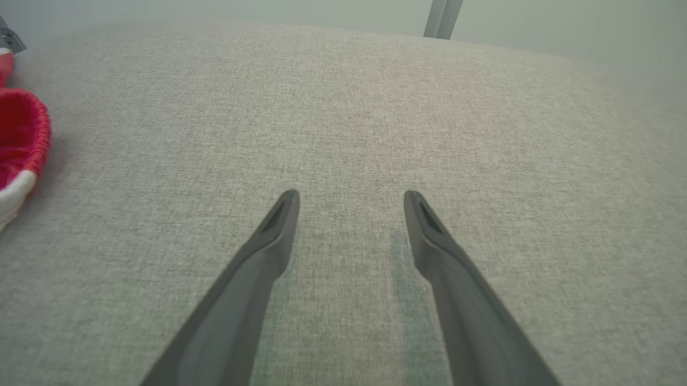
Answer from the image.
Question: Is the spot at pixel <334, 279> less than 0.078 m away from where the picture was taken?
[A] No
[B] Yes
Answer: A

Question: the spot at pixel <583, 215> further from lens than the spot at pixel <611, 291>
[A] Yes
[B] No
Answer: A

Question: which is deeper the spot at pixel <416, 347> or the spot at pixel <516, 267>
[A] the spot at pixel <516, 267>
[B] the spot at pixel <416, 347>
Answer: A

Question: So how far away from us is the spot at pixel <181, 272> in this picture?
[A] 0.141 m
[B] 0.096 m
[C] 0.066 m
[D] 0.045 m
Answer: B

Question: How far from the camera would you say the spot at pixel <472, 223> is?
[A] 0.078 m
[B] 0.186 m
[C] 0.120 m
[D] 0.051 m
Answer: C

